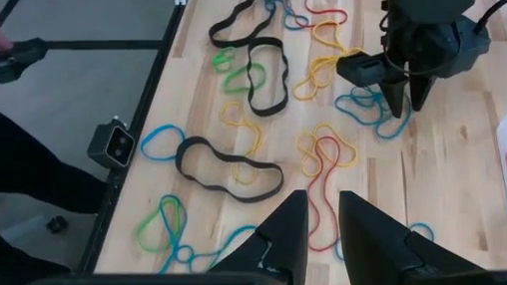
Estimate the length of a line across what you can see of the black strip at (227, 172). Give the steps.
Physical span ~ 5.0 cm
Edge pixels: (221, 190), (234, 155)
Span in the image = sqrt((234 - 221)**2 + (190 - 155)**2) = 37 px
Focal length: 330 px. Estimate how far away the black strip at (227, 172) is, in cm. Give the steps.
Distance = focal length * physical span / span in the image = 330 * 5.0 / 37 = 44.6 cm
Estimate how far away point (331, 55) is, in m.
0.505
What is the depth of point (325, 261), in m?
0.363
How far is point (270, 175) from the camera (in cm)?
41.7
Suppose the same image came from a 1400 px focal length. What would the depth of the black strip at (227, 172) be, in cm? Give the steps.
Distance = focal length * physical span / span in the image = 1400 * 5.0 / 37 = 189.2 cm
